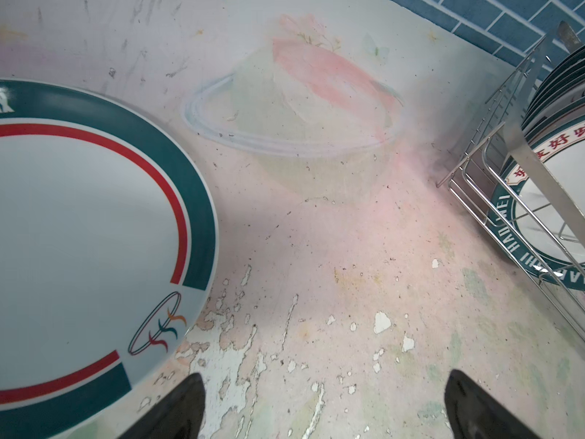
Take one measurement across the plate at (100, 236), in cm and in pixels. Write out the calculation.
Real size ≈ 19.3 cm
Edges: (100, 96), (100, 410)
Size in the image = 410 - 96 = 314 px
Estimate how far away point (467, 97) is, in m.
0.41
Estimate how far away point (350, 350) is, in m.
0.22
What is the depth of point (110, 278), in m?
0.17
